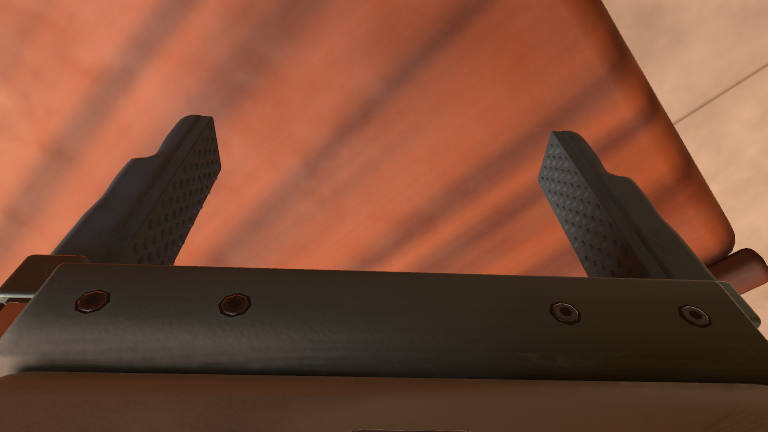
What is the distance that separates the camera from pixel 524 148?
0.211m

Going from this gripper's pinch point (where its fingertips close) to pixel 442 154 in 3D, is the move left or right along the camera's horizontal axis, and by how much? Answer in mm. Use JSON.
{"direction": "right", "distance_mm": 26}

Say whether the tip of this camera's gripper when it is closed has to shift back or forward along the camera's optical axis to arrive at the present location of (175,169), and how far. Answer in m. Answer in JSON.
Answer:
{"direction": "back", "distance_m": 0.037}

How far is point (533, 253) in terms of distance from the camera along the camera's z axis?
248 mm

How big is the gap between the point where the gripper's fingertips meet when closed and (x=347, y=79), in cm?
4.6

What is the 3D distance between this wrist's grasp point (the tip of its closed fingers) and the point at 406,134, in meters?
0.047

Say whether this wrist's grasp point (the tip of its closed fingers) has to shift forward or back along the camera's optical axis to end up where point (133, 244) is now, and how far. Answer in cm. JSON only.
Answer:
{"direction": "back", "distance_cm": 6.0}

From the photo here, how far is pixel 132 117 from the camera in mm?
199

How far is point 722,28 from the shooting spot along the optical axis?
0.932m

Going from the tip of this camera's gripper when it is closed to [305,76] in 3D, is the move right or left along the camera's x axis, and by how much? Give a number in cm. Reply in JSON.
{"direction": "left", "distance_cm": 3.1}

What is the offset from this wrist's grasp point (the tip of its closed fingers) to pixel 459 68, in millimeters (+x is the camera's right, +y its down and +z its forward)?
(30, -36, 27)

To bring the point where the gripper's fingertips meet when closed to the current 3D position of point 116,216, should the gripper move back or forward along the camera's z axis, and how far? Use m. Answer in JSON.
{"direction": "back", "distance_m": 0.056}

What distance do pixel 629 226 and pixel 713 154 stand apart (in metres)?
1.217

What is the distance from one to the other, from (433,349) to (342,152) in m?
0.154

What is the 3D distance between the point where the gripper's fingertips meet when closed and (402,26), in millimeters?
52

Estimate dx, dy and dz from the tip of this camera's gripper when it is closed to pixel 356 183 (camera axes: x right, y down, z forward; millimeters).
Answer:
(-13, 8, 58)

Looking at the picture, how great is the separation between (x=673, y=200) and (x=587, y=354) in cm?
19.9

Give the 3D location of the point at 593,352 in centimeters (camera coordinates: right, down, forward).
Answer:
(3.0, 1.9, 6.8)

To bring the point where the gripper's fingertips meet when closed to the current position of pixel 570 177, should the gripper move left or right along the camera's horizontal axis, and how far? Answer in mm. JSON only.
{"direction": "right", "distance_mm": 56}

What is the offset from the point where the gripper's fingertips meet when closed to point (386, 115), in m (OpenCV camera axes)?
(0.001, -0.020, 0.039)
